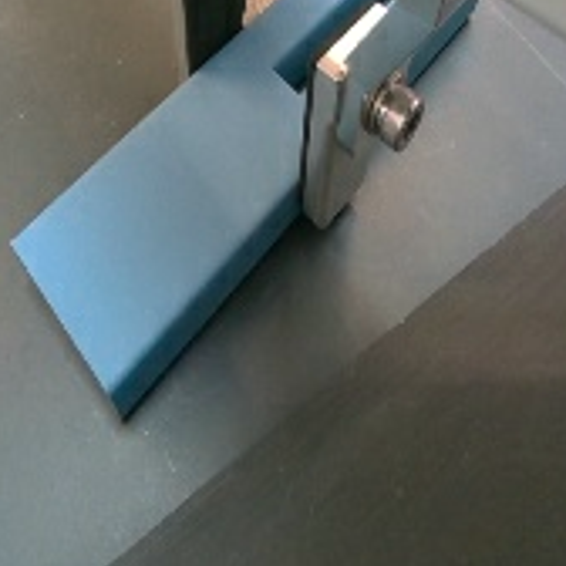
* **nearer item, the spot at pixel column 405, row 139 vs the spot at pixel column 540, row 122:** the spot at pixel column 405, row 139
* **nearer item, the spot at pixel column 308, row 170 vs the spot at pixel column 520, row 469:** the spot at pixel column 520, row 469
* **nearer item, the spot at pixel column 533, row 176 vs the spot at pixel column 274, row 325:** the spot at pixel column 274, row 325
